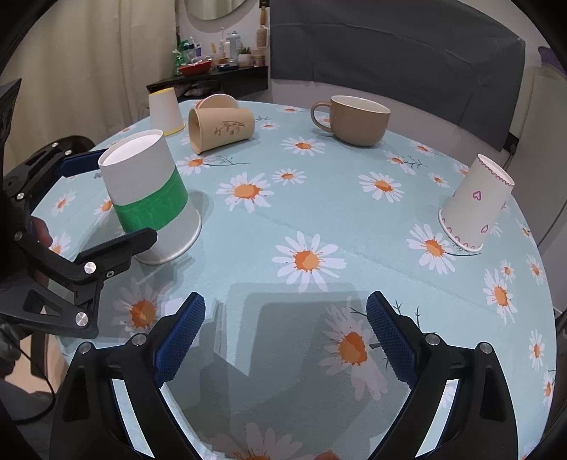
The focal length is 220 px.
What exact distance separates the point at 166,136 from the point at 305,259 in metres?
0.37

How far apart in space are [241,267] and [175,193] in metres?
0.07

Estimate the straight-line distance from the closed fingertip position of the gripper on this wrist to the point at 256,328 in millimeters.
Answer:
29

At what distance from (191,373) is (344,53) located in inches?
41.50

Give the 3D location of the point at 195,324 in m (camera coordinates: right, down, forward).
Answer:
(-0.044, 0.045, 0.096)

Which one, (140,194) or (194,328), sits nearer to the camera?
(194,328)

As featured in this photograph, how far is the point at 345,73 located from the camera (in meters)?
0.72

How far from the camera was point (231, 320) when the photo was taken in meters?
0.13

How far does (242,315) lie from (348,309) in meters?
0.07

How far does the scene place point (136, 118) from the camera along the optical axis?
92.4cm

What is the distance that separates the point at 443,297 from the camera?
14.2 cm

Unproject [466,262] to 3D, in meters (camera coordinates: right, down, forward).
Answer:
(0.191, 0.028, 0.165)

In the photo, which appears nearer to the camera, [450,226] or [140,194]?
[140,194]

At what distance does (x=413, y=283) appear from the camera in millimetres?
152

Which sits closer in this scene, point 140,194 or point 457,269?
point 140,194

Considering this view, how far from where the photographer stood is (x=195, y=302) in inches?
3.96

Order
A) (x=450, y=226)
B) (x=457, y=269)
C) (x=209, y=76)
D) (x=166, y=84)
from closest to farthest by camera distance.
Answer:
(x=457, y=269) < (x=450, y=226) < (x=209, y=76) < (x=166, y=84)

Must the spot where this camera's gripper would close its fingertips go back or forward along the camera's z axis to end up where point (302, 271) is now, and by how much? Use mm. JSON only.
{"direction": "forward", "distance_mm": 31}

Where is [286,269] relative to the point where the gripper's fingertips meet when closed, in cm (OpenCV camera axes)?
(0.2, -1.1, 3.1)

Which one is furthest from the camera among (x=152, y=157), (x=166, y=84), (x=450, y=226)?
(x=166, y=84)

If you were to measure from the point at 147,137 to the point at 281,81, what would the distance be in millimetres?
1030

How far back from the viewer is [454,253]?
0.17 metres

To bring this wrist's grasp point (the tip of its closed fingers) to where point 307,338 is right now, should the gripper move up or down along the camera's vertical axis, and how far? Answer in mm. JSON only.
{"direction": "down", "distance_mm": 28}

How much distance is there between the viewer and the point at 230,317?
0.13 m

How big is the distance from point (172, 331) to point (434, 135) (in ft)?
3.41

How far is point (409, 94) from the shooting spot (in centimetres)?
63.6

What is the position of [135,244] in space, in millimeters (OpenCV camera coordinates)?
(-87, 5, 107)
